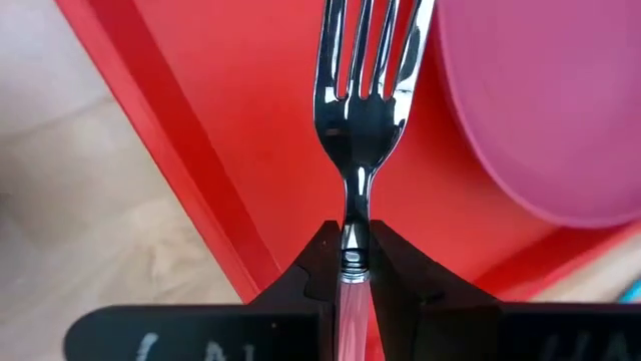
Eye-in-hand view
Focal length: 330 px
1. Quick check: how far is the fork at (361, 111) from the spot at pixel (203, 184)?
It's about 3.5 in.
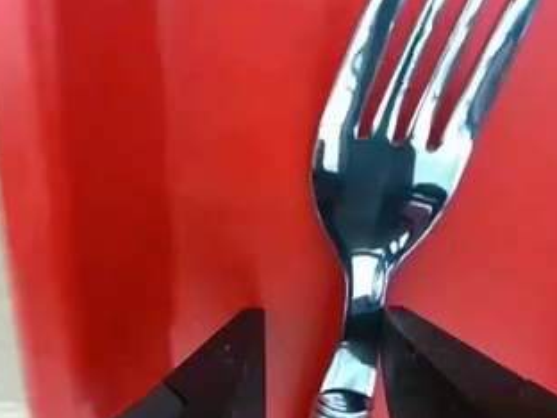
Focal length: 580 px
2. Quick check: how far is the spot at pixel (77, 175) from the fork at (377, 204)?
It's about 2.0 in.
